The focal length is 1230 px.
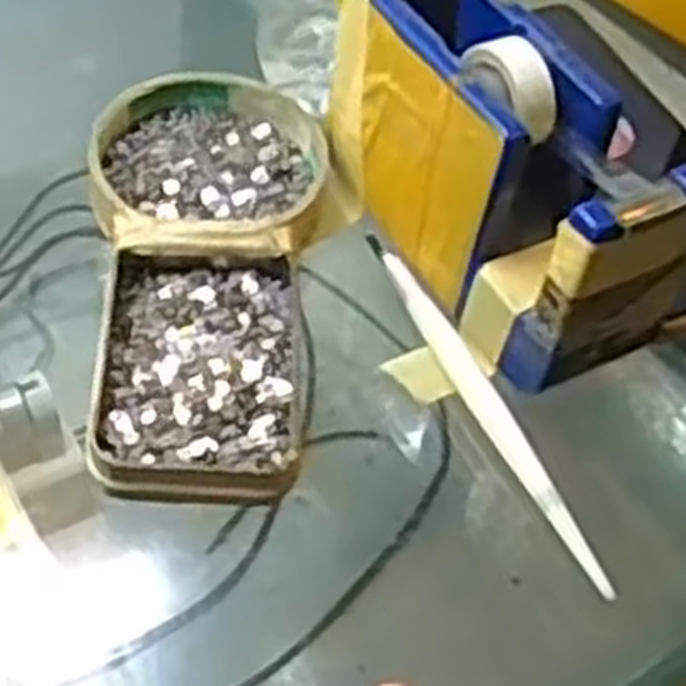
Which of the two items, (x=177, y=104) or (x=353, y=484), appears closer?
(x=177, y=104)

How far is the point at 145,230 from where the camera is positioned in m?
0.399

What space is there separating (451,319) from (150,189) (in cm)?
11.4

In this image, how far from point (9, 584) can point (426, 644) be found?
250mm

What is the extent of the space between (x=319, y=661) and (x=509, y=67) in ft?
0.875

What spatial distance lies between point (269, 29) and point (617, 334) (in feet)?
0.608

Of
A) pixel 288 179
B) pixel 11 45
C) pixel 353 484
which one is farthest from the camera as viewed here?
pixel 11 45

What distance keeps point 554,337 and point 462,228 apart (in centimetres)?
5.0

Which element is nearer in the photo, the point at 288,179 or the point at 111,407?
the point at 111,407

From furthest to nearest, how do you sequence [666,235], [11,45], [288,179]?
[11,45] > [288,179] > [666,235]

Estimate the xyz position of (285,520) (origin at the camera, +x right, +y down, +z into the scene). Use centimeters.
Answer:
(-2.7, 8.0, 56.5)

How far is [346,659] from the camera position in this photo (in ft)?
1.722

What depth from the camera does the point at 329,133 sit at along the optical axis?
44.1cm

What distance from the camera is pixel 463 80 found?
1.212ft

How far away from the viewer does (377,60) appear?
40.1 cm

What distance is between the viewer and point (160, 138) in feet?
1.465

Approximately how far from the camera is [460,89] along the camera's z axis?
36.9 cm

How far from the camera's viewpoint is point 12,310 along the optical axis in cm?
62.0

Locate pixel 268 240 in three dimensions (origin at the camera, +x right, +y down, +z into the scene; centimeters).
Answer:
(-2.5, -3.3, 40.2)

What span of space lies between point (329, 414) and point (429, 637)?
0.123 meters

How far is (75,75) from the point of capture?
0.738 meters

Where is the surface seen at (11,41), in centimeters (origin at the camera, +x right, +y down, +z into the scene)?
(-20.7, -18.8, 75.1)
